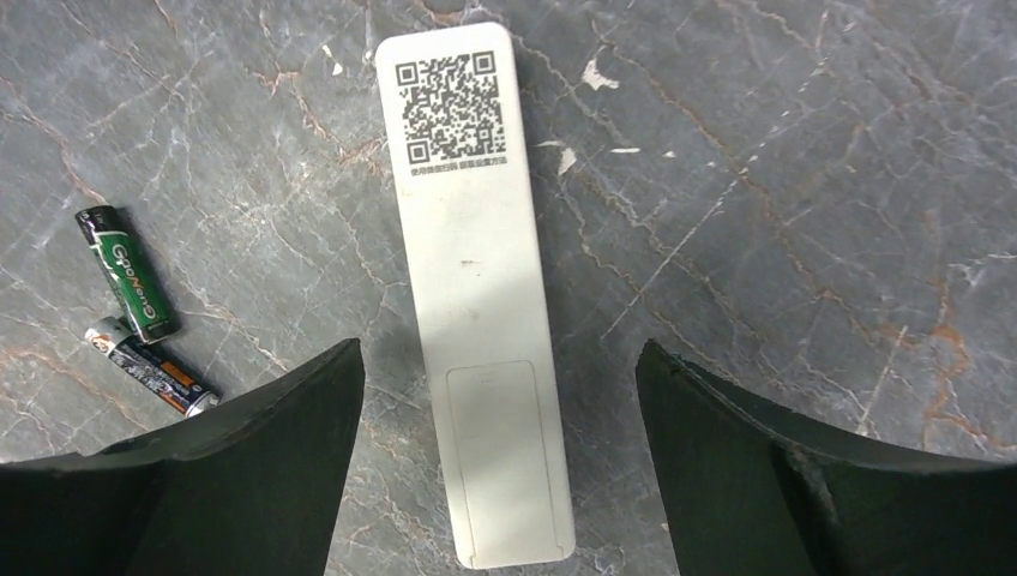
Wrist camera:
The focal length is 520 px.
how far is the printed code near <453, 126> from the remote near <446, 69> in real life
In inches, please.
Approx. 0.6 inches
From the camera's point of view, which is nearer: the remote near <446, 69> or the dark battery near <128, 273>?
The remote
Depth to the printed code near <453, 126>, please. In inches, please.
Approx. 5.2 inches
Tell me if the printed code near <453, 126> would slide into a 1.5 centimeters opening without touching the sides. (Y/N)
N
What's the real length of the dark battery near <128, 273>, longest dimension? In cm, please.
Approx. 4.3 centimeters
